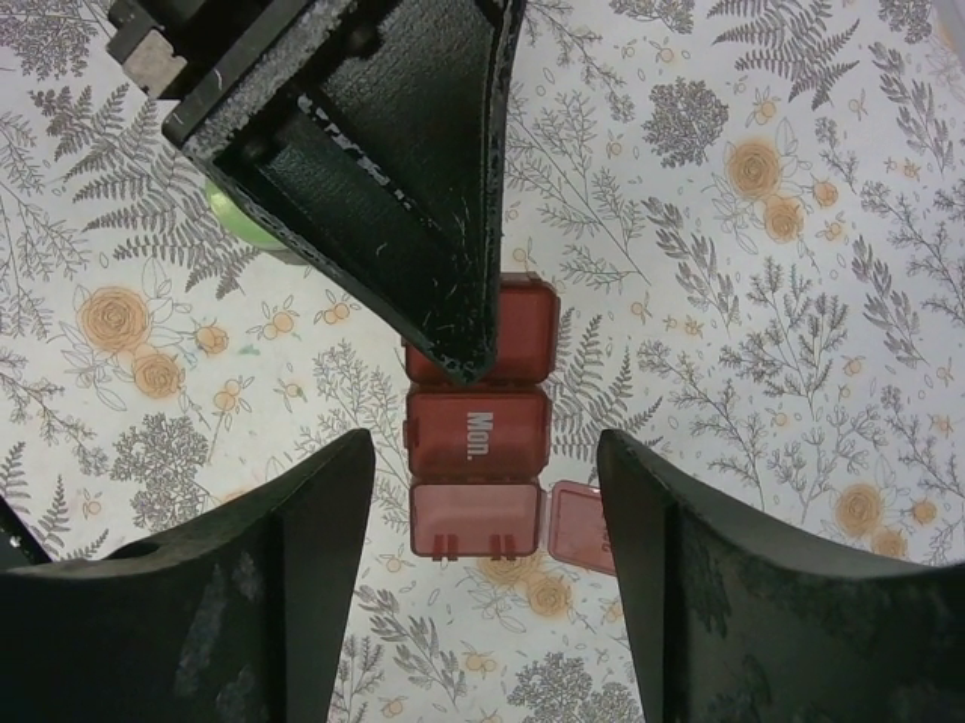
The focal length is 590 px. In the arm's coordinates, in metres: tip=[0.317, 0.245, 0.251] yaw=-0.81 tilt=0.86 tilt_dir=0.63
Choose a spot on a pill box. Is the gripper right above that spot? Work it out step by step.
Pill box: at (468, 433)
Spot straight below the gripper: (475, 438)
Offset right in the picture ~ -0.001 m
Offset up in the picture ~ 0.001 m
Picture right, in the arm's axes = (cos(yaw), sin(yaw)) = (cos(-0.81), sin(-0.81)) = (0.689, -0.724)
Picture up, in the arm's axes = (-sin(yaw), cos(yaw)) = (0.724, 0.689)
Move = offset right * picture right + offset up * picture up = -0.001 * (0.689, -0.724) + 0.001 * (0.724, 0.689) = (0.000, 0.001) m
Goal = tip + move = (0.317, 0.245) + (0.000, 0.001) = (0.317, 0.246) m
Length of the move = sqrt(0.000**2 + 0.001**2) = 0.001 m
Lined up (within 0.02 m)? 0.001 < 0.02, so yes
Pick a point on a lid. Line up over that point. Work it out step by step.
Lid: at (460, 520)
Spot straight below the gripper: (475, 438)
Offset right in the picture ~ -0.003 m
Offset up in the picture ~ -0.026 m
Picture right, in the arm's axes = (cos(yaw), sin(yaw)) = (cos(-0.81), sin(-0.81)) = (0.689, -0.724)
Picture up, in the arm's axes = (-sin(yaw), cos(yaw)) = (0.724, 0.689)
Move = offset right * picture right + offset up * picture up = -0.003 * (0.689, -0.724) + (-0.026) * (0.724, 0.689) = (-0.021, -0.016) m
Goal = tip + move = (0.317, 0.245) + (-0.021, -0.016) = (0.296, 0.229) m
Length of the move = sqrt((-0.021)**2 + (-0.016)**2) = 0.026 m
Lined up before moving (within 0.02 m)? 0.026 >= 0.02, so no
